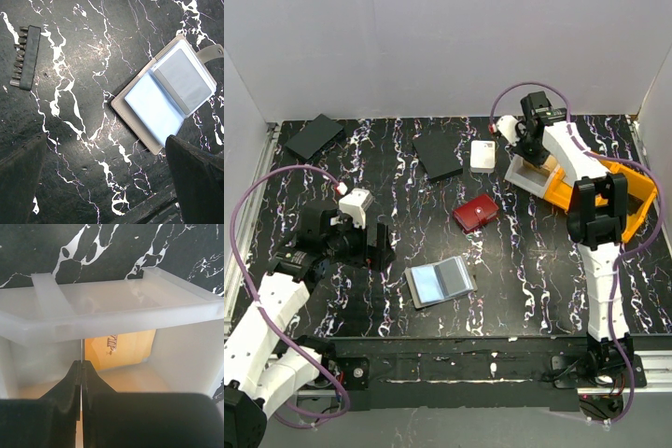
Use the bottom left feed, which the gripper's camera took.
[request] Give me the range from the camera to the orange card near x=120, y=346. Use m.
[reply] 0.207 metres
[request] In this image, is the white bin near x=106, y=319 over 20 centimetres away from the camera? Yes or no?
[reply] No
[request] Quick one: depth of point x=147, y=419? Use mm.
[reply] 32 millimetres
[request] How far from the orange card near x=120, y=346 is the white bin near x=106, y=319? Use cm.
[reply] 11.5 centimetres
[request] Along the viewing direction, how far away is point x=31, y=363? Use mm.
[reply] 176 millimetres
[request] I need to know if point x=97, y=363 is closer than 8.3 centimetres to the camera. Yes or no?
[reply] No
